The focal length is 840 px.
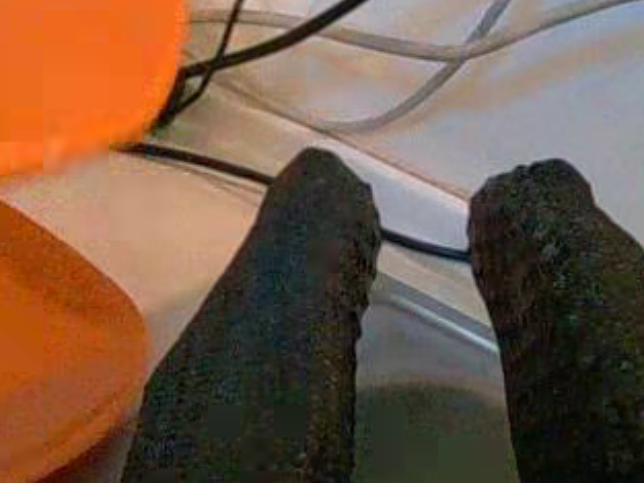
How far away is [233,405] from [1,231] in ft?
0.801

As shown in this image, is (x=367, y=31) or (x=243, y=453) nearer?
(x=243, y=453)

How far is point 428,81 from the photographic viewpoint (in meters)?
0.433

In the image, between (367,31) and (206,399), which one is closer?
(206,399)

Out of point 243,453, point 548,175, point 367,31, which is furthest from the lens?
point 367,31

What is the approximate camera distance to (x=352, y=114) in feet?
1.508

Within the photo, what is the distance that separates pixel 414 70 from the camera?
1.430ft

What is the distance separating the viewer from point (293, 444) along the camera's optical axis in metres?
0.063

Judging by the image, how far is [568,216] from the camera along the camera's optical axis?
0.084 metres

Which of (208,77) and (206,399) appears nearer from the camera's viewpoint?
(206,399)

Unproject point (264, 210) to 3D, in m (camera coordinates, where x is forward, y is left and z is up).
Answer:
(0.093, 0.006, 0.004)

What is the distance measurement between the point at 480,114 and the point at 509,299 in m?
0.358

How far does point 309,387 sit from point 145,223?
314 millimetres

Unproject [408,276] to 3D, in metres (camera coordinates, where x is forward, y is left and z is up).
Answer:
(0.416, -0.044, -0.017)

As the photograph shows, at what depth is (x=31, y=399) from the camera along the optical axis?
0.228 meters

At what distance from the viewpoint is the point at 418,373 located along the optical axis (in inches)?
13.38

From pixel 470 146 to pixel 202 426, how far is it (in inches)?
15.40

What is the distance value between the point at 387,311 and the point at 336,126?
0.134m

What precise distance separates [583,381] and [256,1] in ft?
1.386

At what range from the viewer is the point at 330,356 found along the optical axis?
0.071 metres

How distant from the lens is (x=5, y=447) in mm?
208

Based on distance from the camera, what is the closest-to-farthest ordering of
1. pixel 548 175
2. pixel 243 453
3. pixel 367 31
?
1. pixel 243 453
2. pixel 548 175
3. pixel 367 31

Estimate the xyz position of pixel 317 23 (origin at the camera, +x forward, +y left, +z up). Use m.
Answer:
(0.379, 0.002, 0.103)
